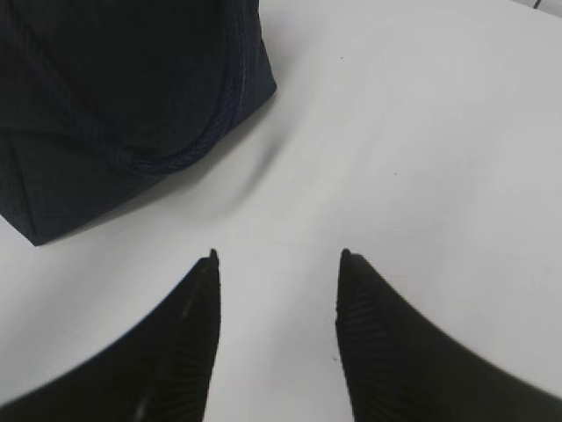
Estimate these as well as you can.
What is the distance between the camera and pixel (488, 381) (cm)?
7cm
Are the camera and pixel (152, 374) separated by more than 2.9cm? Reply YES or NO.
YES
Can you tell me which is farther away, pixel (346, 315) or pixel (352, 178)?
pixel (352, 178)
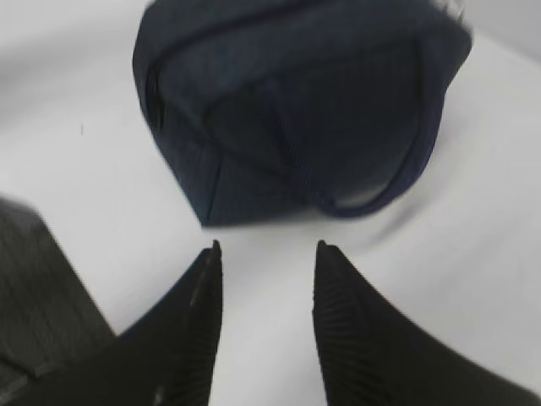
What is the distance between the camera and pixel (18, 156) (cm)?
42cm
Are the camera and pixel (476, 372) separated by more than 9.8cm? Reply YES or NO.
NO
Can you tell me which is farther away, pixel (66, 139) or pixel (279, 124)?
pixel (66, 139)
